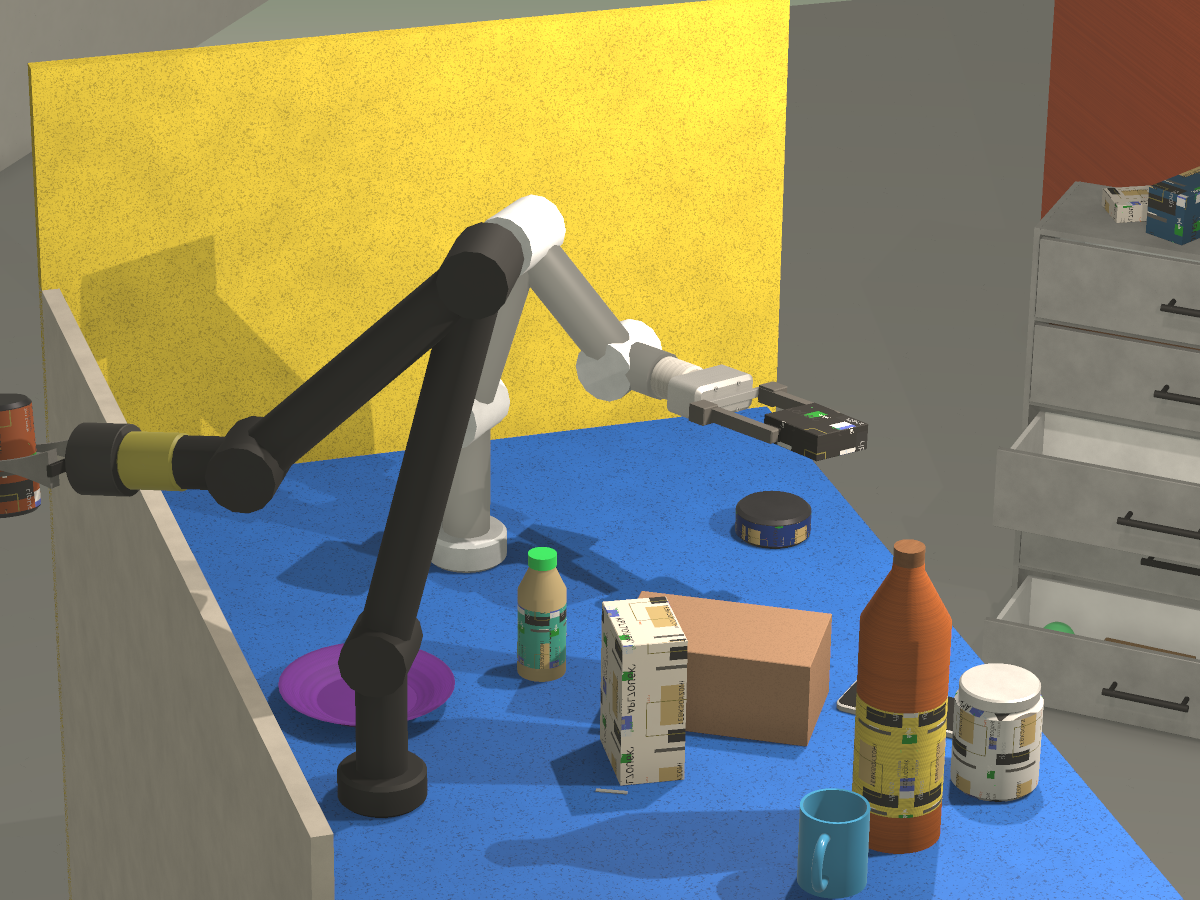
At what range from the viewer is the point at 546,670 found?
13.905 feet

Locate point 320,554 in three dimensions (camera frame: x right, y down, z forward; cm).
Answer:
(-31.0, 11.6, 450.4)

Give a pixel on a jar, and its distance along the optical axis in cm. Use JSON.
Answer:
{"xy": [997, 732], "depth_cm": 399.0}

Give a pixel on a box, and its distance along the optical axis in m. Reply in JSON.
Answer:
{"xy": [643, 690], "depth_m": 4.007}

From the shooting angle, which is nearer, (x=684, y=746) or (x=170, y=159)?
(x=684, y=746)

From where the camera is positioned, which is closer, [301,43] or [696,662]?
[696,662]

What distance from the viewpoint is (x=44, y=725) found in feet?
19.626

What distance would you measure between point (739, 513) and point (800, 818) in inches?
29.14

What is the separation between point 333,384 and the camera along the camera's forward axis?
3.775 metres

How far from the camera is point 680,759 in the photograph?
4050 mm

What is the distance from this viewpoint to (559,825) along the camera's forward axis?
397.7 centimetres

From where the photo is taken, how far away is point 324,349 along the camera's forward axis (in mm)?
4667

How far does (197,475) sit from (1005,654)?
8.021ft

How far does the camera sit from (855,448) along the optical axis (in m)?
4.204

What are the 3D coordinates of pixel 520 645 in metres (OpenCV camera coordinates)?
(-0.083, 0.204, 4.239)

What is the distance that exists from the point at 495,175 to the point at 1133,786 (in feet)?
5.601

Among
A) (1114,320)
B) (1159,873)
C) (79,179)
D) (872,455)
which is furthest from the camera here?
(872,455)

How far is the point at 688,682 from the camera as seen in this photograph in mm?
4126

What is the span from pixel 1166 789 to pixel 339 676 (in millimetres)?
1965
